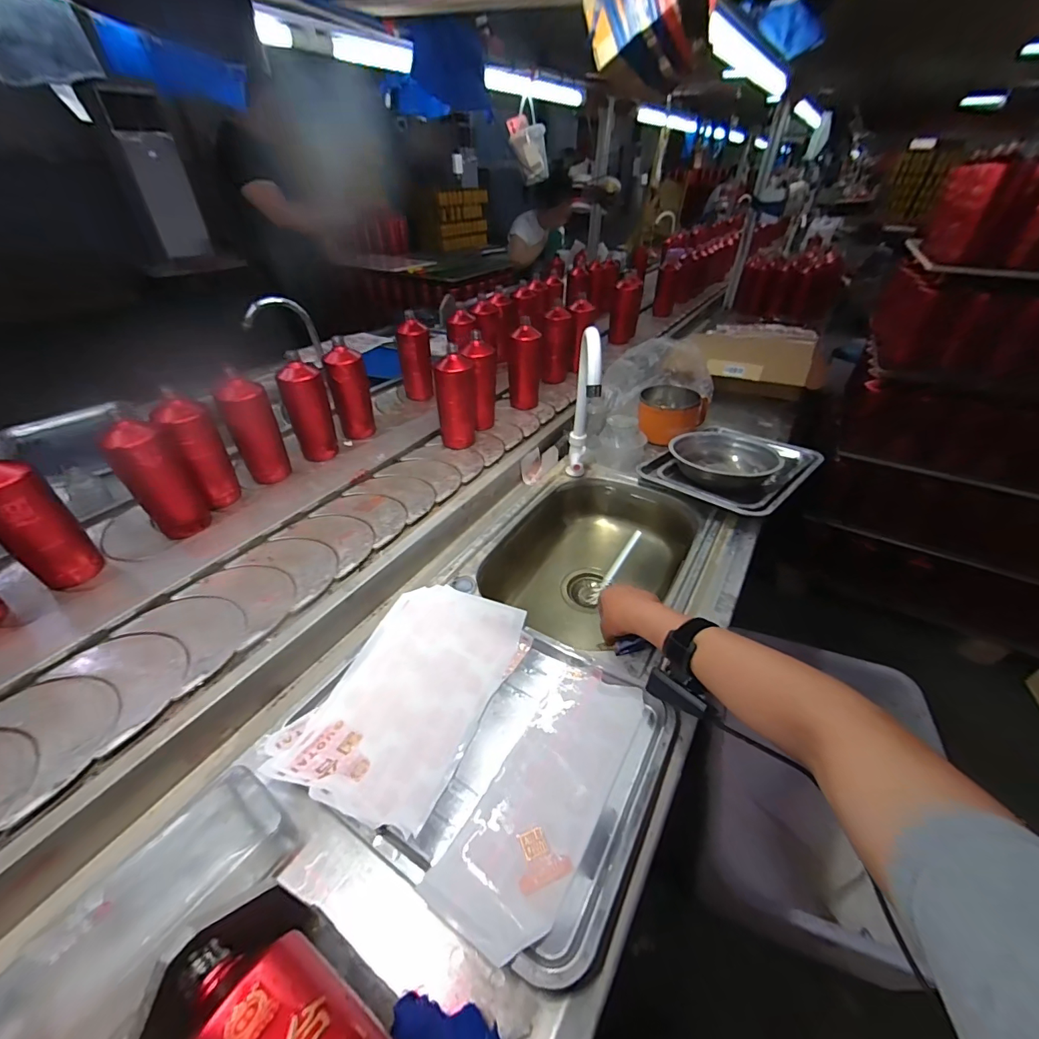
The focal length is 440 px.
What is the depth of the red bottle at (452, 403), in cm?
94.4
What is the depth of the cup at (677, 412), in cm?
99.7
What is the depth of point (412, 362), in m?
1.09
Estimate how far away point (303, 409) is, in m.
0.86
